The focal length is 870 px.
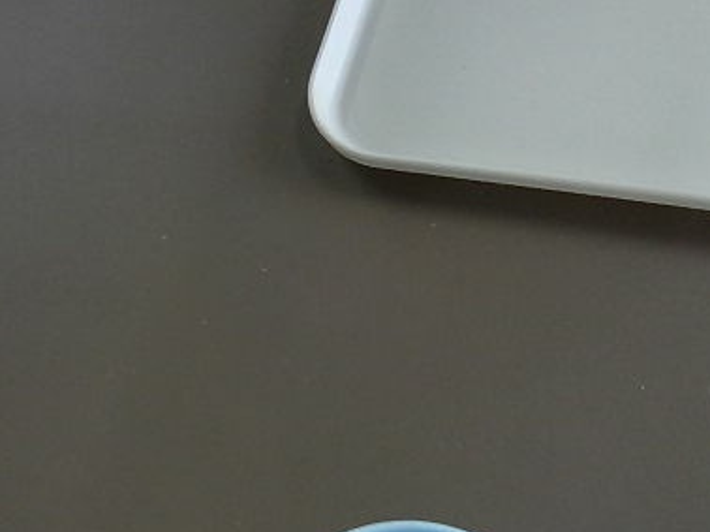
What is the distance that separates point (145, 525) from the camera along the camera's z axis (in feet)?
0.948

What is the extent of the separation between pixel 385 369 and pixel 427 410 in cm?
2.1

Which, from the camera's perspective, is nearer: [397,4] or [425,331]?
[425,331]

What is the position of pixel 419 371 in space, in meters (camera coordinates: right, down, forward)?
(0.022, 0.036, 0.294)

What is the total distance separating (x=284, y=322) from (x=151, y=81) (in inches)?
5.18

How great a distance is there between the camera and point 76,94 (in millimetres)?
379

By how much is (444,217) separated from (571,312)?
58 mm

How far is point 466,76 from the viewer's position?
339 millimetres

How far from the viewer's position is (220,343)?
0.313 m

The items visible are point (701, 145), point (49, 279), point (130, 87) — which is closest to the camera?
point (701, 145)

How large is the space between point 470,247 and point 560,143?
0.050 meters

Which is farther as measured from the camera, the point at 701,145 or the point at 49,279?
the point at 49,279

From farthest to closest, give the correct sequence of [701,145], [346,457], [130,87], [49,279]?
[130,87]
[49,279]
[701,145]
[346,457]

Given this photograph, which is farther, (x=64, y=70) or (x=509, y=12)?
(x=64, y=70)

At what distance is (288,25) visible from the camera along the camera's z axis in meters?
0.370

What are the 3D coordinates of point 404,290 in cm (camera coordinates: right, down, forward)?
(1.7, 0.9, 30.7)

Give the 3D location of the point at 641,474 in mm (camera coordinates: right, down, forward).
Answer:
(87, 64, 265)

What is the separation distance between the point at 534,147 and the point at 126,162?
0.534 feet

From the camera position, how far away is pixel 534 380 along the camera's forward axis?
0.933 feet

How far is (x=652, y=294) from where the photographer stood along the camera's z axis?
28.9 cm

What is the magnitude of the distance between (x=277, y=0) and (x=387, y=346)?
16.6cm

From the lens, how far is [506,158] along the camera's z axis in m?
0.320

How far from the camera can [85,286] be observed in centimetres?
33.6
